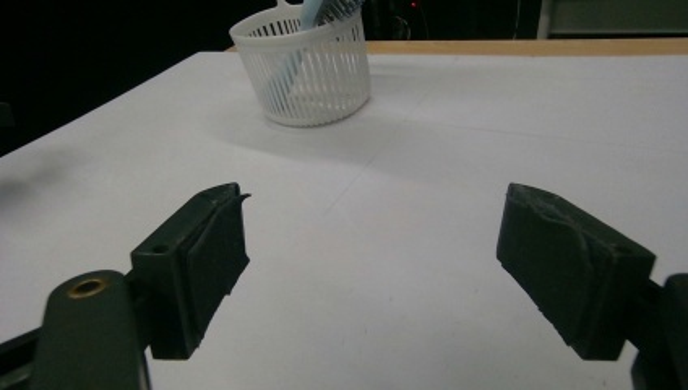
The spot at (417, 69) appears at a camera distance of 41 cm.
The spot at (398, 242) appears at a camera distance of 22 cm.
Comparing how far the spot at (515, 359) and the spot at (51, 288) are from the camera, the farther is the spot at (51, 288).
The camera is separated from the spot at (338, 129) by 35 cm.
